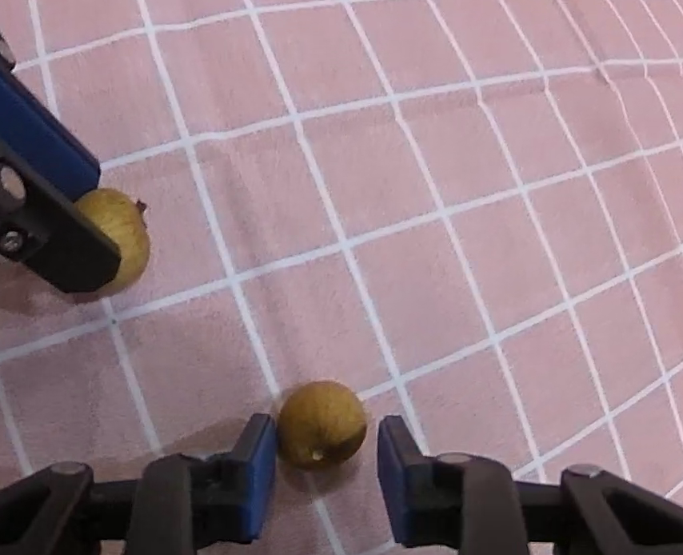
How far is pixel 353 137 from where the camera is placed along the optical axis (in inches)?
7.89

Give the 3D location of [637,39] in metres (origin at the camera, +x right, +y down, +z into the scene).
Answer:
(0.155, -0.125, 0.269)

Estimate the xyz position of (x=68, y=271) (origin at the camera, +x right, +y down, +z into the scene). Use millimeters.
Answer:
(-62, -2, 127)

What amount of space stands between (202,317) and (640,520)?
130 mm

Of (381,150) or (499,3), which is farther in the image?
(499,3)

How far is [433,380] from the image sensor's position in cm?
18.8

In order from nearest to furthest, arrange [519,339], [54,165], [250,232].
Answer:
1. [54,165]
2. [250,232]
3. [519,339]

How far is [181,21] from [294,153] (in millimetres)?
64

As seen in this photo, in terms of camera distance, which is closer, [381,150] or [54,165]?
[54,165]

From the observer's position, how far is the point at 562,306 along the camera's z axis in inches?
8.30

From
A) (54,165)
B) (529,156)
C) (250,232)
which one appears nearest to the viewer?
(54,165)

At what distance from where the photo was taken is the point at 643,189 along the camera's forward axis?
0.240 metres

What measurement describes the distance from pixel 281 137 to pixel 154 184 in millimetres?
44

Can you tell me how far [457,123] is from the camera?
0.707 ft

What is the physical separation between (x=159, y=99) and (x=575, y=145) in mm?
164

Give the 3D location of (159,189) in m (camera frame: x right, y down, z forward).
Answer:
(-0.055, -0.027, 0.175)

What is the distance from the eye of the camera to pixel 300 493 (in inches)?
6.56

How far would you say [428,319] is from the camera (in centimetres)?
19.3

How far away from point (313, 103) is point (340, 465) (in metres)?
0.119

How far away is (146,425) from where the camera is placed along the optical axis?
0.158 m

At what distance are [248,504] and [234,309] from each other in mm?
80

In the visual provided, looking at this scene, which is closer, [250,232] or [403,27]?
[250,232]

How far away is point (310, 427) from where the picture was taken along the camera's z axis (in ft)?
0.499
